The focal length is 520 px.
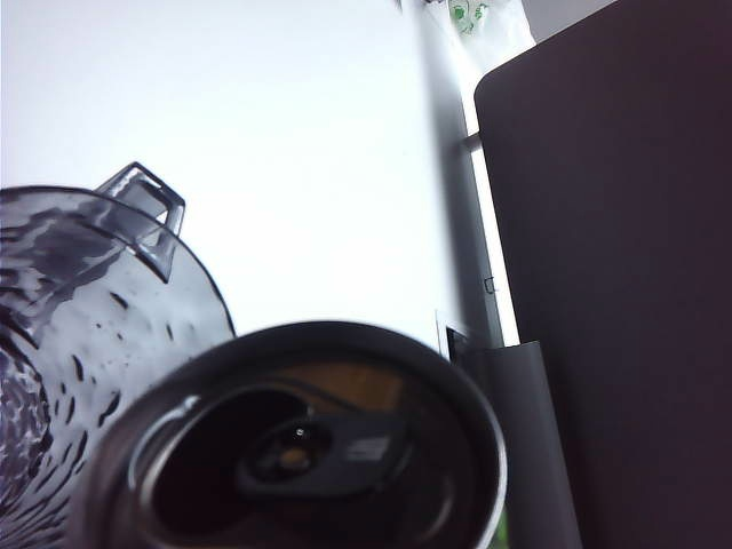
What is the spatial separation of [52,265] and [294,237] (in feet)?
0.650

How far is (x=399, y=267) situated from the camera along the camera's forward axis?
441 millimetres

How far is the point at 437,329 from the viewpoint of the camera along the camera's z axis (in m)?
0.462

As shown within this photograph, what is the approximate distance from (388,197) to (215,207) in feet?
0.682

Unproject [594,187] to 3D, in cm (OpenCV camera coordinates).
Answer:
(24.0, -9.3, 56.6)

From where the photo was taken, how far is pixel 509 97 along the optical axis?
0.685 metres

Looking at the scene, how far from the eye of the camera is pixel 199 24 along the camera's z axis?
32.3 centimetres

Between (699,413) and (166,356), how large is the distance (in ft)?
1.465

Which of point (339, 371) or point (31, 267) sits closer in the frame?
point (339, 371)

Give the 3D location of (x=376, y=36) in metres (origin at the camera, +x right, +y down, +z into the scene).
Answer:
(0.005, -0.257, 0.566)

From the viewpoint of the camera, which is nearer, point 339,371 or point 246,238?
point 339,371

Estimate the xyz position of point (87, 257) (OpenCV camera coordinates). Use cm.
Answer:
(-7.5, -0.4, 13.7)

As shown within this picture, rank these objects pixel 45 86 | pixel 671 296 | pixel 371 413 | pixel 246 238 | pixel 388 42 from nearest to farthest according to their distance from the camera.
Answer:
pixel 371 413
pixel 45 86
pixel 246 238
pixel 671 296
pixel 388 42

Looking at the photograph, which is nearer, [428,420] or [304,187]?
[428,420]

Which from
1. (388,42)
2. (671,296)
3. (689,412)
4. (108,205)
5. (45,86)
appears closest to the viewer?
(108,205)

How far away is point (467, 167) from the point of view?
68.5cm

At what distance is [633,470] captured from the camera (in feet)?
1.466

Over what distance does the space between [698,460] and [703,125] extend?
32.1cm

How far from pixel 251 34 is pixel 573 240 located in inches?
14.95

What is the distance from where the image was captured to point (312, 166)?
1.239 feet

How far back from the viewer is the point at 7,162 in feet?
0.657

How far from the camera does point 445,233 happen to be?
0.551 m

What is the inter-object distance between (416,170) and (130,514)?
500mm
